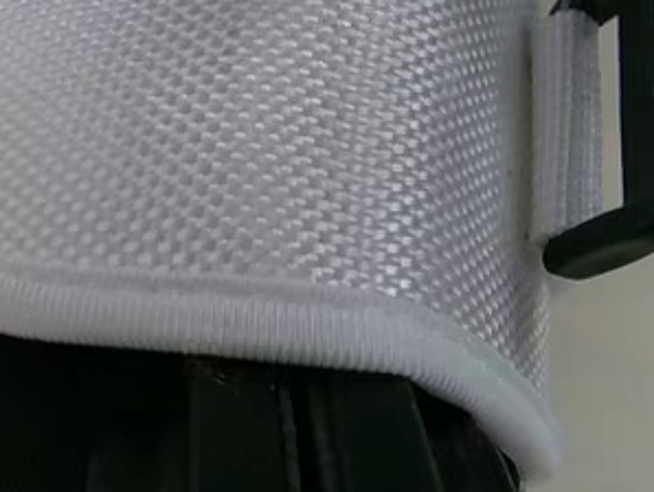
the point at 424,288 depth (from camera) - 7.4 cm
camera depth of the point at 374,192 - 7.5 cm
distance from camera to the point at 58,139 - 7.4 cm
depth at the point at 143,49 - 7.8 cm
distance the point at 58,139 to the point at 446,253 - 3.6 cm
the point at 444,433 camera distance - 7.0 cm
